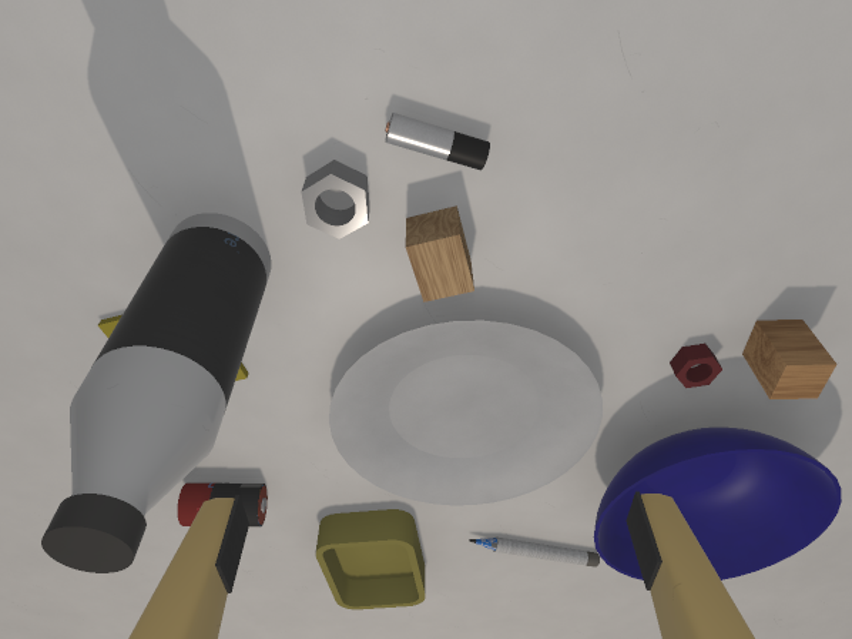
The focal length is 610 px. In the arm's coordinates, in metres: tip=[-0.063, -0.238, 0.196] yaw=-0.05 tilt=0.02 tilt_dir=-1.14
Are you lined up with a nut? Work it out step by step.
Nut: at (329, 216)
Spot straight below the gripper: (426, 112)
Error right in the image ≈ -0.053 m
Error up in the image ≈ -0.051 m
Image right, in the arm's axes = (cos(yaw), sin(yaw)) = (cos(-0.05), sin(-0.05)) = (0.999, -0.050)
Image up, in the arm's axes = (-sin(yaw), cos(yaw)) = (0.050, 0.999)
Move = error right × image right + error up × image up = -0.053 × (0.999, -0.050) + (-0.051) × (0.050, 0.999) = (-0.055, -0.048) m
Target = tip + move = (-0.063, -0.238) + (-0.055, -0.048) = (-0.118, -0.286) m
Length of the move = √((-0.055)² + (-0.048)²) = 0.073 m
Lined up (within 0.02 m)? 0.073 ≥ 0.02, so no
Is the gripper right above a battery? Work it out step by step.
Battery: at (436, 141)
Spot straight below the gripper: (426, 112)
Error right in the image ≈ 0.004 m
Error up in the image ≈ -0.009 m
Image right, in the arm's axes = (cos(yaw), sin(yaw)) = (cos(-0.05), sin(-0.05)) = (0.999, -0.050)
Image up, in the arm's axes = (-sin(yaw), cos(yaw)) = (0.050, 0.999)
Move = error right × image right + error up × image up = 0.004 × (0.999, -0.050) + (-0.009) × (0.050, 0.999) = (0.004, -0.009) m
Target = tip + move = (-0.063, -0.238) + (0.004, -0.009) = (-0.059, -0.247) m
Length of the move = √(0.004² + (-0.009)²) = 0.010 m
Lined up (within 0.02 m)? 0.010 < 0.02, so yes
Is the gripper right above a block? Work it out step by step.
Block: at (439, 254)
Spot straight below the gripper: (426, 112)
Error right in the image ≈ 0.005 m
Error up in the image ≈ -0.062 m
Image right, in the arm's axes = (cos(yaw), sin(yaw)) = (cos(-0.05), sin(-0.05)) = (0.999, -0.050)
Image up, in the arm's axes = (-sin(yaw), cos(yaw)) = (0.050, 0.999)
Move = error right × image right + error up × image up = 0.005 × (0.999, -0.050) + (-0.062) × (0.050, 0.999) = (0.002, -0.062) m
Target = tip + move = (-0.063, -0.238) + (0.002, -0.062) = (-0.061, -0.300) m
Length of the move = √(0.002² + (-0.062)²) = 0.062 m
Lined up (within 0.02 m)? 0.062 ≥ 0.02, so no
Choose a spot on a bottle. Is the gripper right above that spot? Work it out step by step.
Bottle: at (158, 390)
Spot straight below the gripper: (426, 112)
Error right in the image ≈ -0.105 m
Error up in the image ≈ -0.056 m
Image right, in the arm's axes = (cos(yaw), sin(yaw)) = (cos(-0.05), sin(-0.05)) = (0.999, -0.050)
Image up, in the arm's axes = (-sin(yaw), cos(yaw)) = (0.050, 0.999)
Move = error right × image right + error up × image up = -0.105 × (0.999, -0.050) + (-0.056) × (0.050, 0.999) = (-0.108, -0.051) m
Target = tip + move = (-0.063, -0.238) + (-0.108, -0.051) = (-0.171, -0.289) m
Length of the move = √((-0.108)² + (-0.051)²) = 0.119 m
Lined up (within 0.02 m)? 0.119 ≥ 0.02, so no
